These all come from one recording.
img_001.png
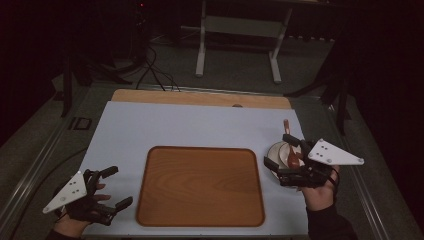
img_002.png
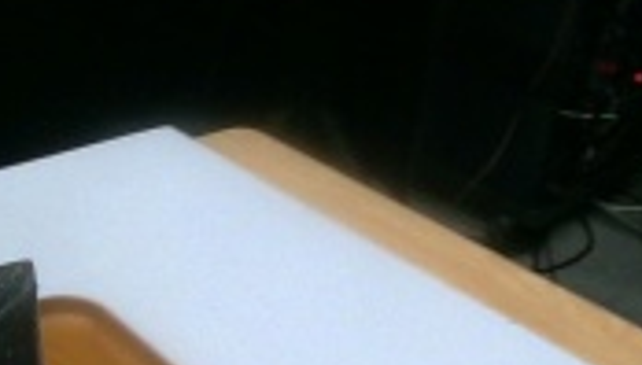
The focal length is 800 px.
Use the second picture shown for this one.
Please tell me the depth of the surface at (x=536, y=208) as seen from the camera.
194 centimetres
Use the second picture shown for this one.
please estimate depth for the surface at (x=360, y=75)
182 centimetres
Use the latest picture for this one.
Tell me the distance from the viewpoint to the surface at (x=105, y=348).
47 centimetres
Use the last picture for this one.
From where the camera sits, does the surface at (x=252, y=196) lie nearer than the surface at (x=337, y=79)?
yes
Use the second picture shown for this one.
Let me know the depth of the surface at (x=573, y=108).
206 centimetres
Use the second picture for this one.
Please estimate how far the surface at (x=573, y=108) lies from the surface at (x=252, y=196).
156 centimetres
